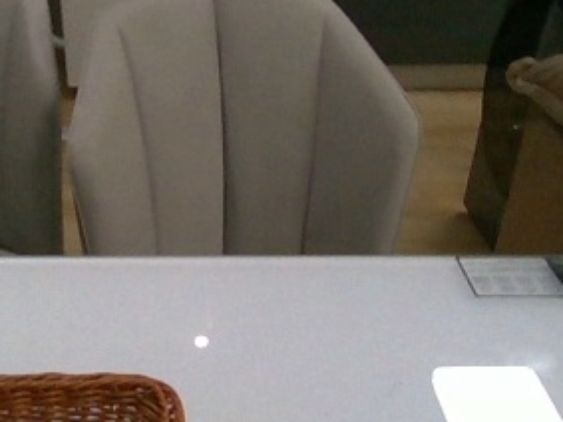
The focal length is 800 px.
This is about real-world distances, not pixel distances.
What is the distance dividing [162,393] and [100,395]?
4.3 centimetres

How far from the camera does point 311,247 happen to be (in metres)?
1.094

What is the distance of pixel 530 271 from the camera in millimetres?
857

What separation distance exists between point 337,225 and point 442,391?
422mm

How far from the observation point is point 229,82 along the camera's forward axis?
1.063m

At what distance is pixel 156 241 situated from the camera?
1082mm

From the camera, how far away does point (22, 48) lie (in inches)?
45.18

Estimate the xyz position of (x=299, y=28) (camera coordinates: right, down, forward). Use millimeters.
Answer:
(20, -231, 1060)

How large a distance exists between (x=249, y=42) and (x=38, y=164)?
37.2cm

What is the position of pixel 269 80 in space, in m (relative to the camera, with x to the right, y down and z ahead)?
(-0.018, -0.166, 1.057)

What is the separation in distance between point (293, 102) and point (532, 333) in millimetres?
449

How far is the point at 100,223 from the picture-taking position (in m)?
0.997

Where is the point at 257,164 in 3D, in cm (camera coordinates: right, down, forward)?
(-3.4, -6.1, 107.5)

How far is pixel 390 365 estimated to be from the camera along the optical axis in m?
0.696

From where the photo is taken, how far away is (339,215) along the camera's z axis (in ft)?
3.487

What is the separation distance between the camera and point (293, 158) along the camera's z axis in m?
1.070

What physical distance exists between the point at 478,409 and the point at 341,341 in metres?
0.133
